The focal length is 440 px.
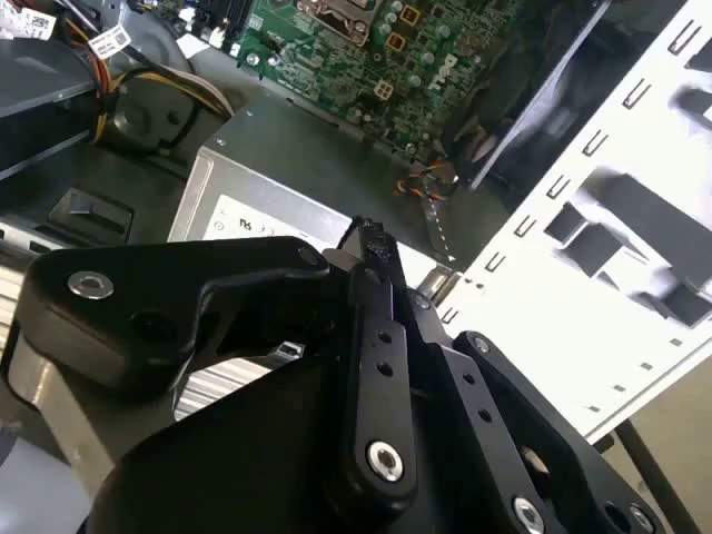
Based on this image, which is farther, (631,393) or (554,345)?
(631,393)

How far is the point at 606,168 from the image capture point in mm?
357

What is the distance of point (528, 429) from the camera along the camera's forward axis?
96mm

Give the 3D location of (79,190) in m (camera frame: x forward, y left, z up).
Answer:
(0.219, 0.138, 0.038)

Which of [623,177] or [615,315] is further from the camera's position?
[615,315]

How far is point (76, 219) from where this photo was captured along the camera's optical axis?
0.222m

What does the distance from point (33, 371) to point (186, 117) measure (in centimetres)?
31.3

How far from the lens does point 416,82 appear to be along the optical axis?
12.24 inches

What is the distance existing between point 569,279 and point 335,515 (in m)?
0.415

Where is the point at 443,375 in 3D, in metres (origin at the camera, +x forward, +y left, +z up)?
(0.090, -0.018, -0.022)

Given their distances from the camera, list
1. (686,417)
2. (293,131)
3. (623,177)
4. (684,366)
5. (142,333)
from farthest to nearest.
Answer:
(686,417) > (684,366) > (623,177) > (293,131) > (142,333)

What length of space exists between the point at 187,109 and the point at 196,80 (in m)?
0.029

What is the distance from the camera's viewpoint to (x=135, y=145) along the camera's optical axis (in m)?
0.352

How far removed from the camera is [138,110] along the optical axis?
1.116ft

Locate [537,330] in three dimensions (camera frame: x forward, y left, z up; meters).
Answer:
(0.453, -0.189, -0.067)

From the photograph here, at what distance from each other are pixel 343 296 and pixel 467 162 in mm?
144

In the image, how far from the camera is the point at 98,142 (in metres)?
0.340

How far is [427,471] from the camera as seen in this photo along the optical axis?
0.242ft

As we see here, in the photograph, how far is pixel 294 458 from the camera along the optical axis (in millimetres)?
65

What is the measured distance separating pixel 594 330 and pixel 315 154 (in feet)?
1.170

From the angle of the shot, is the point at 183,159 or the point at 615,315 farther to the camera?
the point at 615,315

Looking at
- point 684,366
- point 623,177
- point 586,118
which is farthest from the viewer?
point 684,366

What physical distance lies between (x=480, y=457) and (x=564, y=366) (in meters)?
0.467
